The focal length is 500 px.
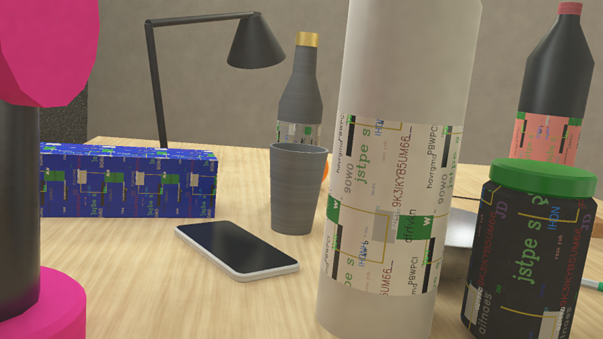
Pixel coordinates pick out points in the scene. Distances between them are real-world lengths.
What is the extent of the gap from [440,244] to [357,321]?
0.08 metres

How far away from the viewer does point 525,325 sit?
337 mm

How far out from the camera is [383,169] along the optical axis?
31.7cm

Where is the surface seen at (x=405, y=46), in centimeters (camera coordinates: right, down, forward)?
(6.3, -7.5, 30.2)

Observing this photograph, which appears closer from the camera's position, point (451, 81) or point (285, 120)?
point (451, 81)

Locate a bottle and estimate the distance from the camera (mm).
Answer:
[554, 92], 683 mm

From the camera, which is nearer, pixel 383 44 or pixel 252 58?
pixel 383 44

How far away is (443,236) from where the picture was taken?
1.126 feet

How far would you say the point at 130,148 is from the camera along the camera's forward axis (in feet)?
1.94

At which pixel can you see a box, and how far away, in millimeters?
(126,181), 552 millimeters

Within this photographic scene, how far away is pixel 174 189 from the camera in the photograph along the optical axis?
1.869 feet

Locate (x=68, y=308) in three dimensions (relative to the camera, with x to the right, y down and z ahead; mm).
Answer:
(-133, 79, 283)

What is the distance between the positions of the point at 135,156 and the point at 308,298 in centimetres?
26.8

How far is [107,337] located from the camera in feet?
1.05

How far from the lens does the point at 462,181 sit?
3.248 feet

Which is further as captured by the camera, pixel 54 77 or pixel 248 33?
pixel 248 33

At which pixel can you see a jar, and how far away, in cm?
[529,250], 32.9 cm

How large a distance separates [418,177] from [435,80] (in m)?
0.06

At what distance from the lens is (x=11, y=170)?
0.25 metres

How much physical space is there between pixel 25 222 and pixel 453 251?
1.055 feet

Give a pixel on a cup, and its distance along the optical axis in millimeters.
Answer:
(295, 185), 540 millimeters
